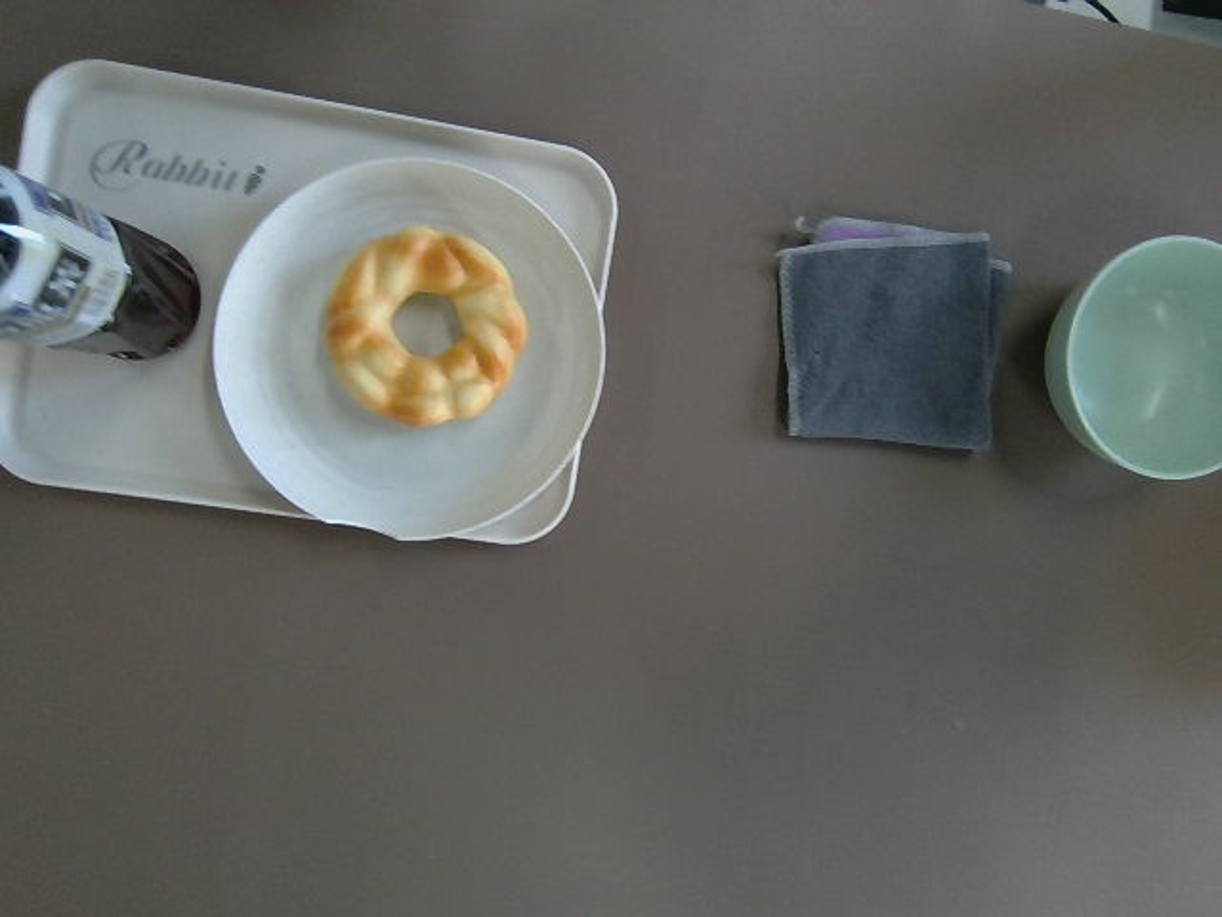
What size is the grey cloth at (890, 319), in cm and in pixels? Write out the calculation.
Actual span ≈ 12.5 cm
Edges: (881, 440), (898, 223)
Apparent span = √((898 − 881)² + (440 − 223)²) = 218 px
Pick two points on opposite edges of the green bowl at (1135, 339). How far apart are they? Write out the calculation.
Actual span ≈ 12.5 cm
Edges: (1133, 249), (1133, 470)
Apparent span = 470 − 249 = 221 px
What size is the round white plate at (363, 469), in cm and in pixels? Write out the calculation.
Actual span ≈ 19.9 cm
Edges: (219, 301), (598, 393)
Apparent span = √((598 − 219)² + (393 − 301)²) = 390 px
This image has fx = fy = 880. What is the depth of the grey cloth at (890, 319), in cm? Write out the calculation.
Distance = focal length × actual span ÷ apparent span = 880 × 12.5 ÷ 218 = 50.5 cm
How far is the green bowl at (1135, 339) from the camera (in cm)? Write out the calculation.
Distance = focal length × actual span ÷ apparent span = 880 × 12.5 ÷ 221 = 49.8 cm
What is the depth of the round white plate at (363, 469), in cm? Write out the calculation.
Distance = focal length × actual span ÷ apparent span = 880 × 19.9 ÷ 390 = 44.9 cm
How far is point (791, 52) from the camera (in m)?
0.50
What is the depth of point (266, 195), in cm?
47.1
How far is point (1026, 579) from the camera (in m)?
0.54
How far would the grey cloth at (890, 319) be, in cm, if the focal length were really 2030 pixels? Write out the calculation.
Distance = focal length × actual span ÷ apparent span = 2030 × 12.5 ÷ 218 = 116.4 cm
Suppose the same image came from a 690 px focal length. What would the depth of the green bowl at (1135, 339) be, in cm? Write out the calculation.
Distance = focal length × actual span ÷ apparent span = 690 × 12.5 ÷ 221 = 39.0 cm
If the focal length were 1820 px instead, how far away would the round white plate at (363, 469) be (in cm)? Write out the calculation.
Distance = focal length × actual span ÷ apparent span = 1820 × 19.9 ÷ 390 = 92.9 cm
